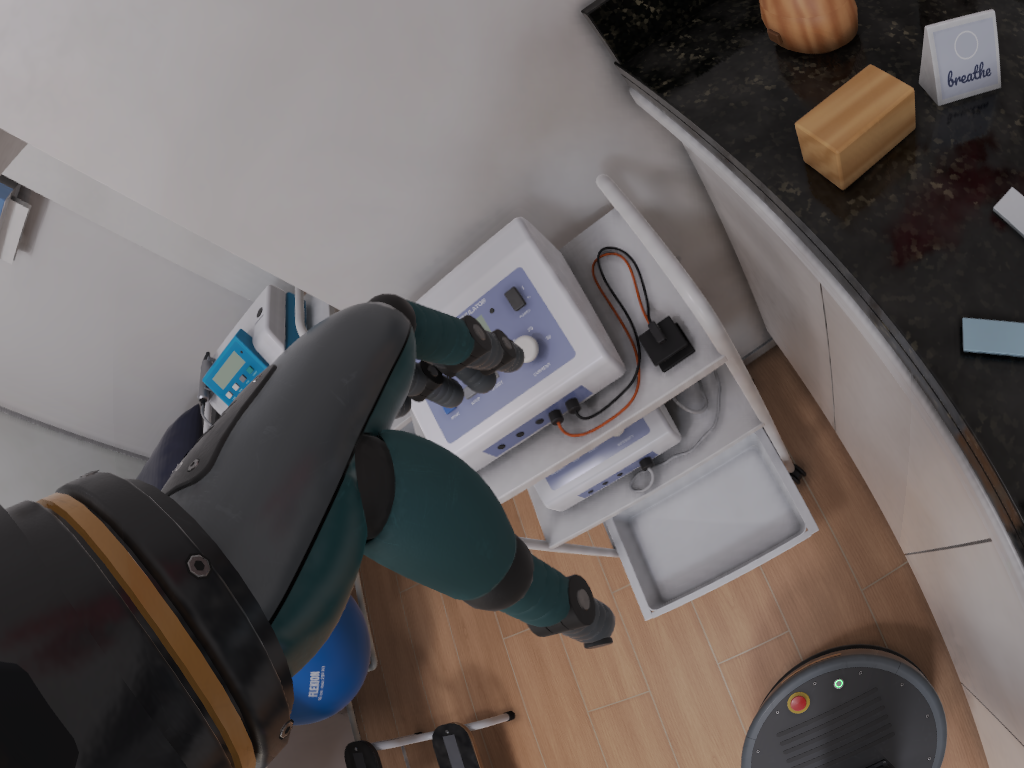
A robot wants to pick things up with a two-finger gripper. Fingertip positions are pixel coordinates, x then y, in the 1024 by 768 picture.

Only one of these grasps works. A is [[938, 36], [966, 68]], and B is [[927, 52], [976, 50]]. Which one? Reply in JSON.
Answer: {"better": "A", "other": "too_narrow"}

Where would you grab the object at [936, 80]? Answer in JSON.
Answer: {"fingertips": [[918, 53], [1001, 42]]}

